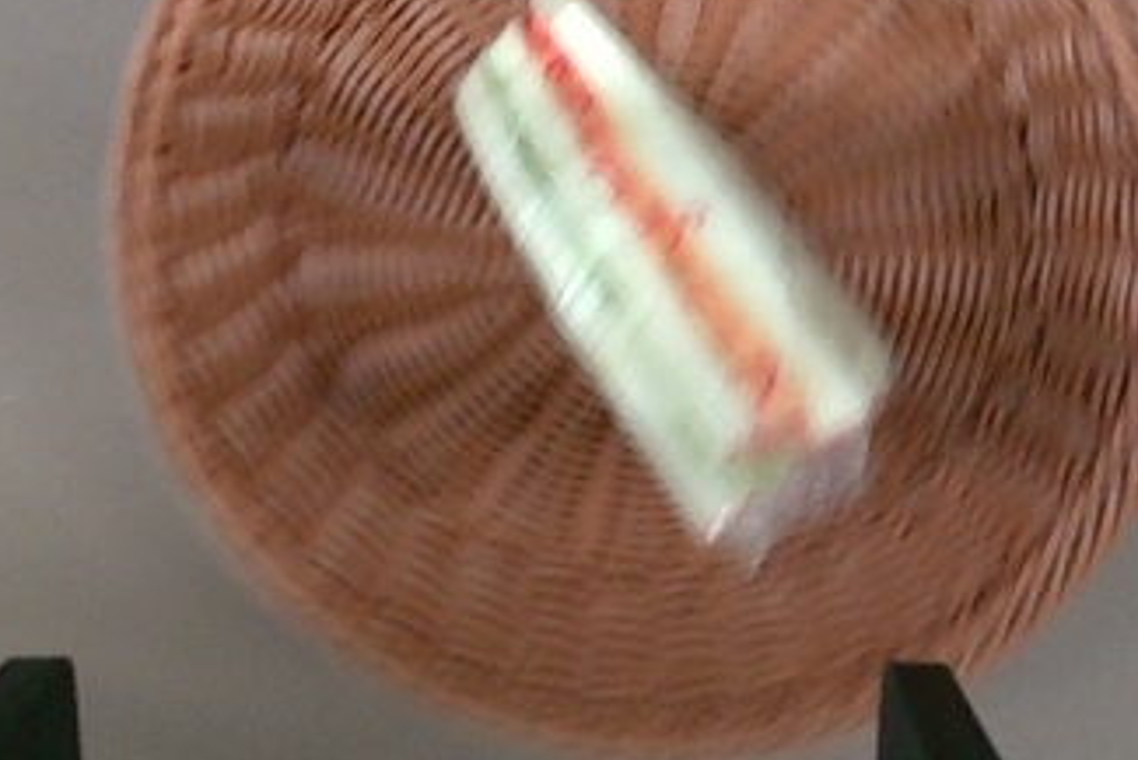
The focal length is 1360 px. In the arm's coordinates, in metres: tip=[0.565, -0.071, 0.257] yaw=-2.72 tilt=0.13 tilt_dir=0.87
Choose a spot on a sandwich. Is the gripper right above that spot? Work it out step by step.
Sandwich: at (670, 267)
Where the gripper would land: (614, 322)
Error right in the picture ≈ 0.012 m
Error up in the picture ≈ 0.013 m
Picture right, in the arm's axes = (cos(yaw), sin(yaw)) = (cos(-2.72), sin(-2.72)) = (-0.912, -0.409)
Picture up, in the arm's axes = (-sin(yaw), cos(yaw)) = (0.409, -0.912)
Move = error right * picture right + error up * picture up = 0.012 * (-0.912, -0.409) + 0.013 * (0.409, -0.912) = (-0.006, -0.017) m
Target = tip + move = (0.565, -0.071) + (-0.006, -0.017) = (0.559, -0.088) m
Distance to move = sqrt((-0.006)^2 + (-0.017)^2) = 0.018 m
Lined up (within 0.02 m)? 0.018 < 0.02, so yes
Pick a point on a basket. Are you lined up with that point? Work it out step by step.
Basket: at (306, 443)
Where the gripper would land: (614, 322)
Error right in the picture ≈ -0.104 m
Error up in the picture ≈ -0.063 m
Picture right, in the arm's axes = (cos(yaw), sin(yaw)) = (cos(-2.72), sin(-2.72)) = (-0.912, -0.409)
Picture up, in the arm's axes = (-sin(yaw), cos(yaw)) = (0.409, -0.912)
Move = error right * picture right + error up * picture up = -0.104 * (-0.912, -0.409) + (-0.063) * (0.409, -0.912) = (0.069, 0.100) m
Target = tip + move = (0.565, -0.071) + (0.069, 0.100) = (0.634, 0.029) m
Distance to move = sqrt(0.069^2 + 0.100^2) = 0.121 m
Lined up (within 0.02 m)? 0.121 >= 0.02, so no
